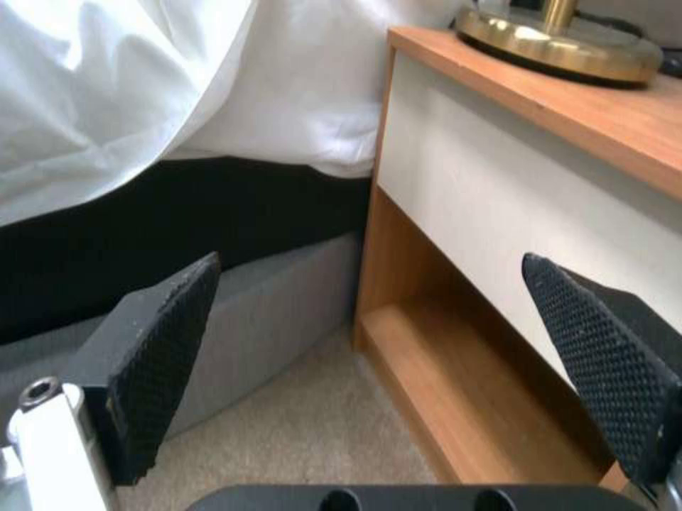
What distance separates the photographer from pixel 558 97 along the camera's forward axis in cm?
30.9

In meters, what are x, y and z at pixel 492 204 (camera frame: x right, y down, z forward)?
(0.157, -0.039, 0.362)

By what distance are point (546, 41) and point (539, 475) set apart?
0.435 m

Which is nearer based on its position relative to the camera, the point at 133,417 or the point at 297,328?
the point at 133,417

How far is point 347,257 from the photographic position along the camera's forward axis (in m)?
0.621

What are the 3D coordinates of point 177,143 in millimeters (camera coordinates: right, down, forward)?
(-147, -74, 310)

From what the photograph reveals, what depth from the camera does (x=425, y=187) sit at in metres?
0.444

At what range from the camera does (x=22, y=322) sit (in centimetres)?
37.8

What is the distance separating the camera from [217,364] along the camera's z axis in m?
0.511

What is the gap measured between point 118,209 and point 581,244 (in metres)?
0.455

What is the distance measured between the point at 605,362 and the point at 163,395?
11.1 centimetres

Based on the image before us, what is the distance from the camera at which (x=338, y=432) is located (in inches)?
22.72

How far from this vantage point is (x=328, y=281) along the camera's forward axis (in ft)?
2.001

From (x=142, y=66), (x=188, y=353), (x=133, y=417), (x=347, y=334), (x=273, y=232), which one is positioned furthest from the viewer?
(x=347, y=334)

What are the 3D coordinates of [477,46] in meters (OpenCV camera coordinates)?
(0.162, -0.187, 0.414)

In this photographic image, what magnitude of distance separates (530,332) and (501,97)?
0.577 feet

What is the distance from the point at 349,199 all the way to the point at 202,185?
0.750ft

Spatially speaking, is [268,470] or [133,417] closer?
[133,417]

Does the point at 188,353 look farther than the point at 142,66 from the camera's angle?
No

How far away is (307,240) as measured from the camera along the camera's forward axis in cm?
55.7

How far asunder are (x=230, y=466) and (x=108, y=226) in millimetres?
309

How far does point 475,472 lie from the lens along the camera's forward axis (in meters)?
0.489

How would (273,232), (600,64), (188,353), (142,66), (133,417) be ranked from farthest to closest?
(273,232), (600,64), (142,66), (188,353), (133,417)
